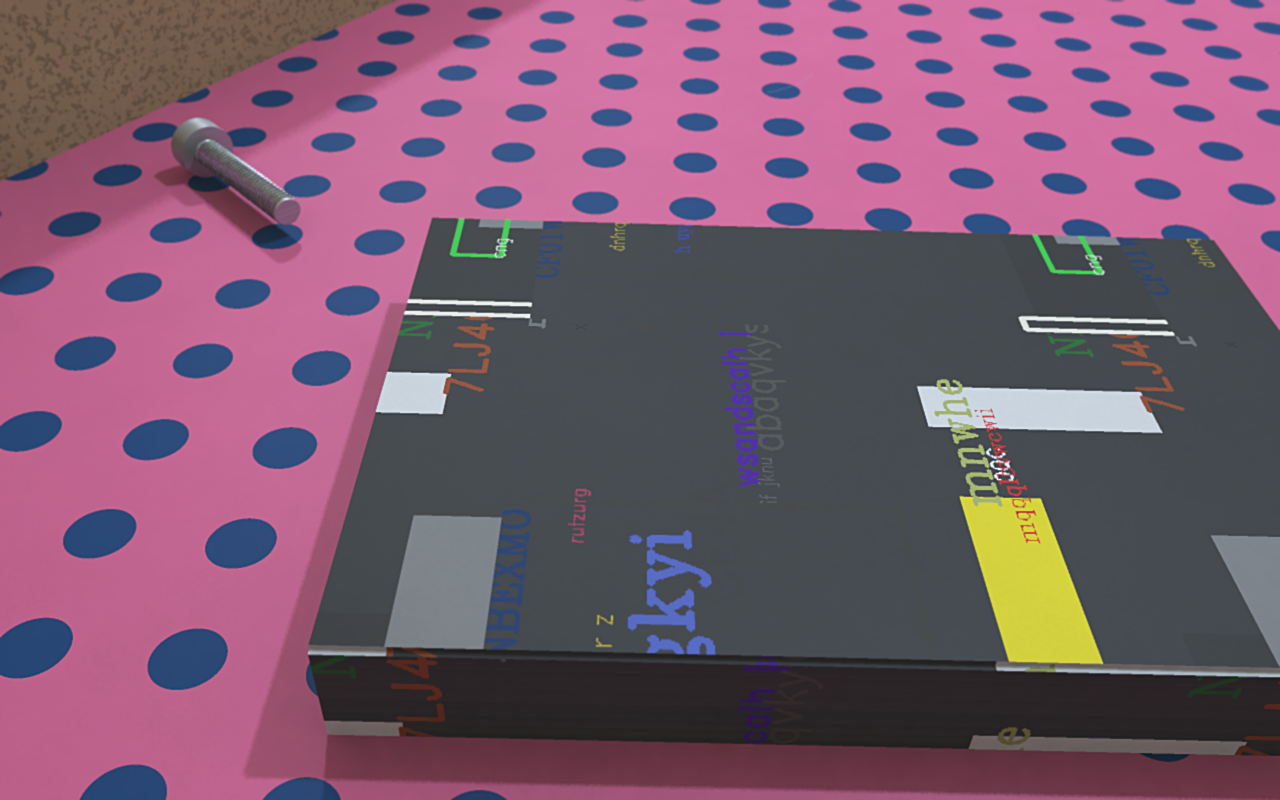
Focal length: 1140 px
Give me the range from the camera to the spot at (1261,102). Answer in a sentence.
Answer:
That's 15.5 inches.
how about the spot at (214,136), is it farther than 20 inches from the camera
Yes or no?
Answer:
No.
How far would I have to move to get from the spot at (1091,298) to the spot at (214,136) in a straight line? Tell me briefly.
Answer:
9.4 inches
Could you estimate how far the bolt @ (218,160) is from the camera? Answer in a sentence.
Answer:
I'd say 12.5 inches.
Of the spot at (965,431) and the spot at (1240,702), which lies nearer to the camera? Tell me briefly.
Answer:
the spot at (1240,702)
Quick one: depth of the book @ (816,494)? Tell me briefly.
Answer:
Somewhere near 8.1 inches.
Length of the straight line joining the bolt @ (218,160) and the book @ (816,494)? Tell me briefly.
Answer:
Roughly 8.1 inches in a straight line.
